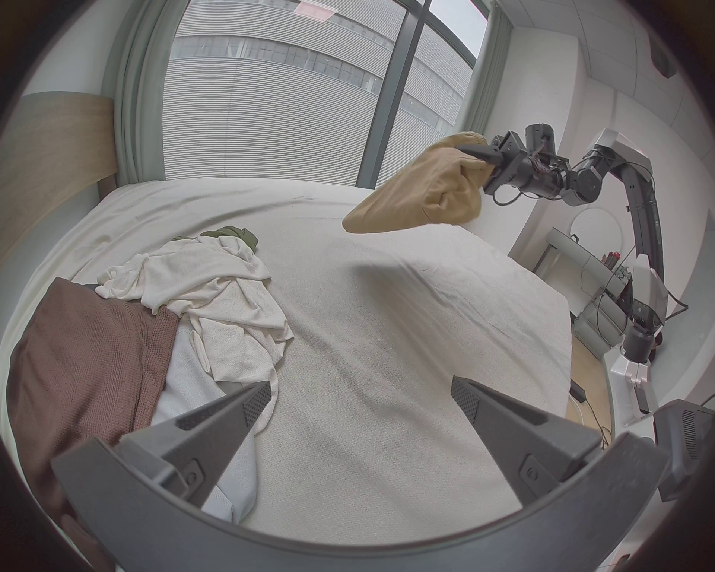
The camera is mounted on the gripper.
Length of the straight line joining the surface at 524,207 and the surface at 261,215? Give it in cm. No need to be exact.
~210 cm.

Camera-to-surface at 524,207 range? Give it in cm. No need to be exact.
~137 cm.

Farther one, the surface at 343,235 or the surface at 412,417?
The surface at 343,235.

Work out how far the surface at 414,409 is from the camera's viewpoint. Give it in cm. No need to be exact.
~19 cm.

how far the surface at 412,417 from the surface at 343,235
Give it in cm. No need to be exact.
~43 cm.

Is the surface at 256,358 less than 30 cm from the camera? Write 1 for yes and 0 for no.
1

